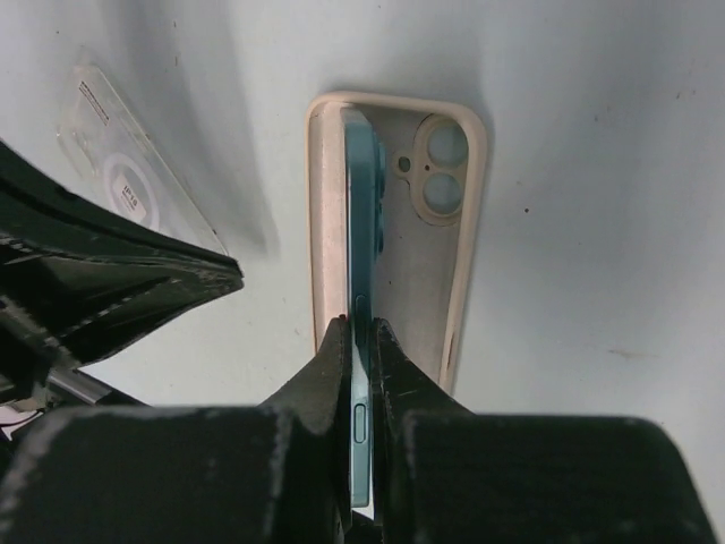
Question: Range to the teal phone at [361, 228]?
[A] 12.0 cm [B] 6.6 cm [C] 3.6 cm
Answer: [A]

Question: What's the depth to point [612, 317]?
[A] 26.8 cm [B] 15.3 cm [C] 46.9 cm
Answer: [B]

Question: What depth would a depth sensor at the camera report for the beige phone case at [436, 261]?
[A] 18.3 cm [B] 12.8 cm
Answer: [A]

